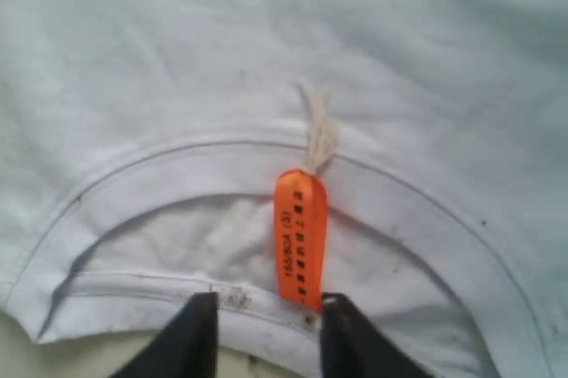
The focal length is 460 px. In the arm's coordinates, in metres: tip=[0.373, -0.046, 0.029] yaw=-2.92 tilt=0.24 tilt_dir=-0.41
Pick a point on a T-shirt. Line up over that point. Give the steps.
T-shirt: at (138, 126)
Where the gripper would land: (292, 276)
Gap right in the image ≈ -0.059 m
Gap up in the image ≈ 0.048 m
Image right, in the arm's axes = (cos(yaw), sin(yaw)) = (cos(-2.92), sin(-2.92)) = (-0.976, -0.220)
Image up, in the arm's axes = (-sin(yaw), cos(yaw)) = (0.220, -0.976)
Move = gap right × image right + gap up × image up = -0.059 × (-0.976, -0.220) + 0.048 × (0.220, -0.976) = (0.068, -0.034) m
New position = tip + move = (0.373, -0.046) + (0.068, -0.034) = (0.441, -0.080) m
Length of the move = √(0.068² + (-0.034)²) = 0.076 m
Lined up already (within 0.02 m)? 0.076 ≥ 0.02, so no
